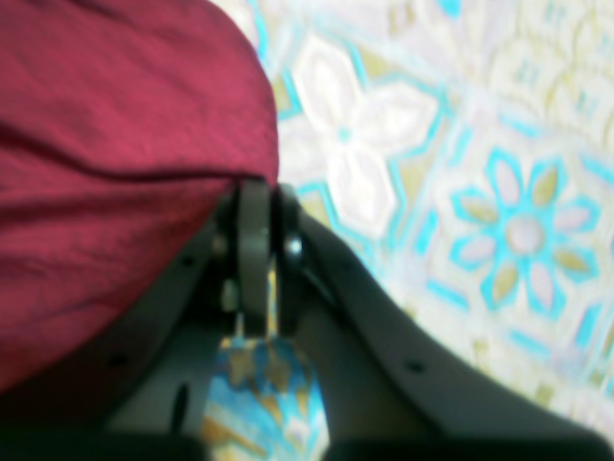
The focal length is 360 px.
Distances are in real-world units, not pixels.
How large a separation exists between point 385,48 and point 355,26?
16mm

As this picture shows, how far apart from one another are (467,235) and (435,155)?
0.121 ft

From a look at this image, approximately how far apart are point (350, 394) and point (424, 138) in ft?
0.405

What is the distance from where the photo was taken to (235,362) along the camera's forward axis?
16.0 centimetres

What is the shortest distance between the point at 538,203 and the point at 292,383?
0.132m

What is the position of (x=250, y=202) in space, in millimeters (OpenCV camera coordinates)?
(-16, -8, 101)

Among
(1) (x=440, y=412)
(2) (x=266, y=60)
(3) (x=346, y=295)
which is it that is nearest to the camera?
(1) (x=440, y=412)

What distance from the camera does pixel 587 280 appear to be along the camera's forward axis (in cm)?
17.1

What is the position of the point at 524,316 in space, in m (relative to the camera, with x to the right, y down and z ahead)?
(0.093, 0.037, 0.169)

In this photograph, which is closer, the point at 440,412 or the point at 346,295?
the point at 440,412

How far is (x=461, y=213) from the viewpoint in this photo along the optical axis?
0.547ft

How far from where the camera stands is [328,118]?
0.162 m

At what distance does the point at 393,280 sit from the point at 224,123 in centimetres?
9.7

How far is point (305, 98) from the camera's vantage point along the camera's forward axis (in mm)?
161

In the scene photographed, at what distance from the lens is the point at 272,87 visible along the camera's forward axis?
0.159 m

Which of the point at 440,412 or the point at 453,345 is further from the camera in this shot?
the point at 453,345

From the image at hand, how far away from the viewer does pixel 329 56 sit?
0.162 meters

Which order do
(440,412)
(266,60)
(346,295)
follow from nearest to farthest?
(440,412)
(346,295)
(266,60)

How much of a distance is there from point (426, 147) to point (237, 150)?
3.24 inches

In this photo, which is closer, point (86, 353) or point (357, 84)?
point (86, 353)

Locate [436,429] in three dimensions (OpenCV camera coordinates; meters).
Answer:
(0.017, 0.026, 0.050)

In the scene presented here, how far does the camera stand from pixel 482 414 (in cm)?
5.2

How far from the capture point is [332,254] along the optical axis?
87 mm
